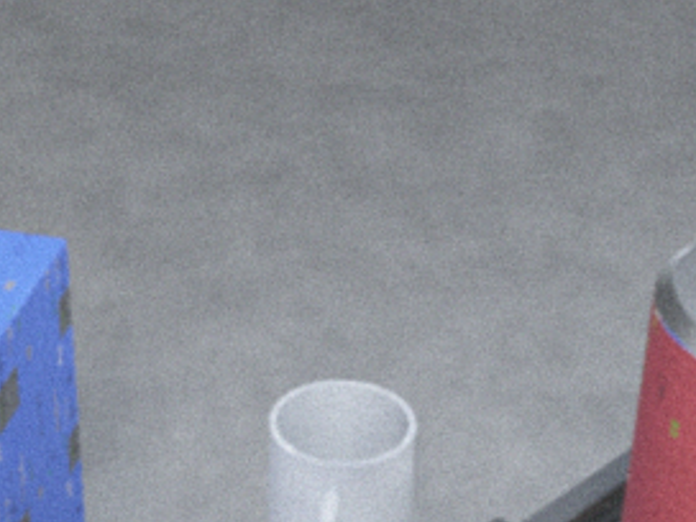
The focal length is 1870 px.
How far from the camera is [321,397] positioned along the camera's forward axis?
0.971m

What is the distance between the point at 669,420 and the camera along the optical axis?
451mm

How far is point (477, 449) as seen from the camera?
3.521 feet

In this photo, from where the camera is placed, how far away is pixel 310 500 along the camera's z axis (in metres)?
0.924

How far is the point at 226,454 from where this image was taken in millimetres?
1062

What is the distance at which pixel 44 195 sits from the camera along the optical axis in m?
1.316
